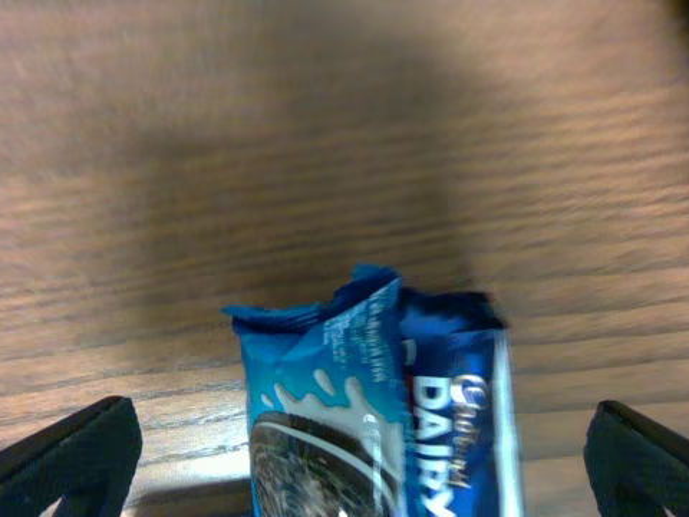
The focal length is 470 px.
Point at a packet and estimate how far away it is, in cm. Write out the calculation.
Location: (322, 351)
Edges: (248, 402), (404, 391)
Apparent size = √((404 − 248)² + (402 − 391)²) = 156 px
Physical size ≈ 3.9 cm
Distance = focal length × physical size ÷ apparent size = 470 × 3.9 ÷ 156 = 11.8 cm
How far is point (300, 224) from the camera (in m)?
0.154
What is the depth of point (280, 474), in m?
0.110
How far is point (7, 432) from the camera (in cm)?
14.3
